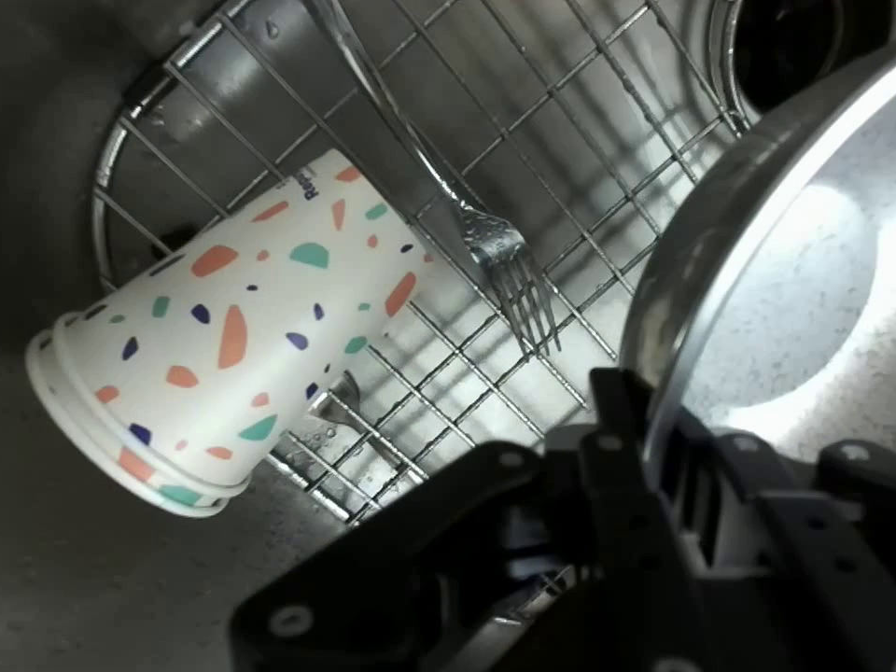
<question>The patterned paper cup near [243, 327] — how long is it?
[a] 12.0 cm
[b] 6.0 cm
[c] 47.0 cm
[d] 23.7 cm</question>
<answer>a</answer>
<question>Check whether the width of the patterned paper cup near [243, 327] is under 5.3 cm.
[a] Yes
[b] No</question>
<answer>b</answer>
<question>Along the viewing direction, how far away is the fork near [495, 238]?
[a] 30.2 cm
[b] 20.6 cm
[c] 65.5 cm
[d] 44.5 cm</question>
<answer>a</answer>
